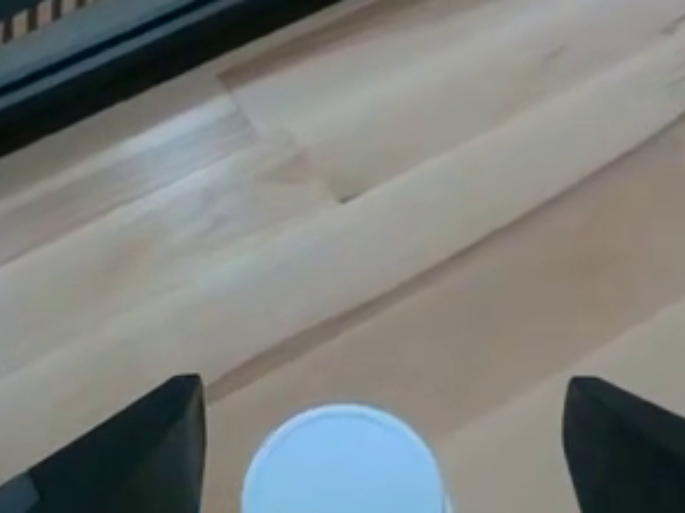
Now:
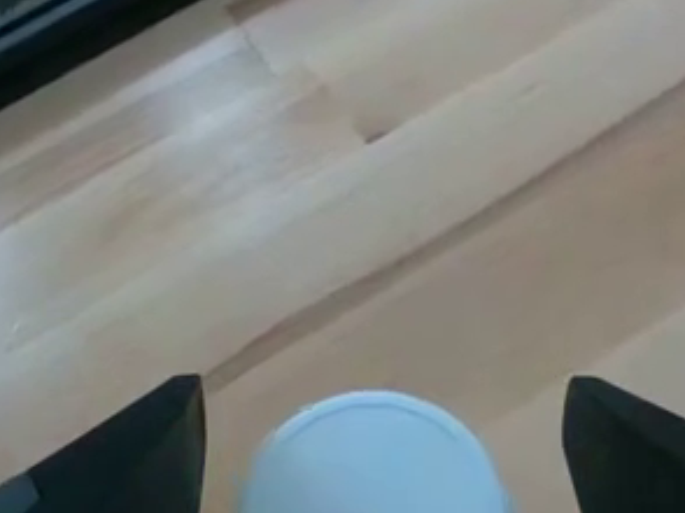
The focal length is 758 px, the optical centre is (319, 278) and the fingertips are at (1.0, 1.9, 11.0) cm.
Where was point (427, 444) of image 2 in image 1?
[394, 450]
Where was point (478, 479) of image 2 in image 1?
[430, 484]
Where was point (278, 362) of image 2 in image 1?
[261, 384]
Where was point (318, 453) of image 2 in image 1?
[311, 448]
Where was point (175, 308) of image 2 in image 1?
[170, 336]
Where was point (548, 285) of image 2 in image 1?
[493, 327]
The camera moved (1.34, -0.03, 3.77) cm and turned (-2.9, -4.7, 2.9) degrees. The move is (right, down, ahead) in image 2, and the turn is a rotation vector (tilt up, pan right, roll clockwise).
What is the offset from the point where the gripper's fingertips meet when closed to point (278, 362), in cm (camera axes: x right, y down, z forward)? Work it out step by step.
In image 1: (261, 384)
Lens distortion: small
Without the rotation = (261, 384) rotated by (2.9, 4.7, -2.9) degrees = (328, 346)
Shift in x = 328 − 278 = 50 px
Pixels from centre = 328 − 319 = 9 px
Depth = (focal length × move right − pixels from centre × move ahead) ÷ shift = (758 × 1.34 − 9 × 3.77) ÷ 50 = (1015.72 − 33.93) ÷ 50 = 981.79 ÷ 50 = 19.6 cm
Right of the camera = (x − centre x) × depth ÷ focal length = (278 − 319) × 19.6 ÷ 758 = -1.1 cm
Down from the camera = (y − centre y) × depth ÷ focal length = (362 − 278) × 19.6 ÷ 758 = 2.2 cm
Offset = (right, down, depth) − fingertips = (-1.1, 2.2, 19.6) − (1.0, 1.9, 11.0) = (-2.1, 0.3, 8.6) cm
Between the fingers? no
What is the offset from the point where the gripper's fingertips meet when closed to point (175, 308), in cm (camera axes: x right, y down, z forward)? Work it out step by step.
In image 1: (170, 336)
Lens distortion: small
Without the rotation = (170, 336) rotated by (2.9, 4.7, -2.9) degrees = (236, 303)
Shift in x = 236 − 175 = 61 px
Pixels from centre = 236 − 319 = -83 px
Depth = (focal length × move right − pixels from centre × move ahead) ÷ shift = (758 × 1.34 − (-83) × 3.77) ÷ 61 = (1015.72 − (-312.91)) ÷ 61 = 1328.63 ÷ 61 = 21.8 cm
Right of the camera = (x − centre x) × depth ÷ focal length = (175 − 319) × 21.8 ÷ 758 = -4.1 cm
Down from the camera = (y − centre y) × depth ÷ focal length = (308 − 278) × 21.8 ÷ 758 = 0.9 cm
Offset = (right, down, depth) − fingertips = (-4.1, 0.9, 21.8) − (1.0, 1.9, 11.0) = (-5.1, -1.0, 10.8) cm
Between the fingers? no
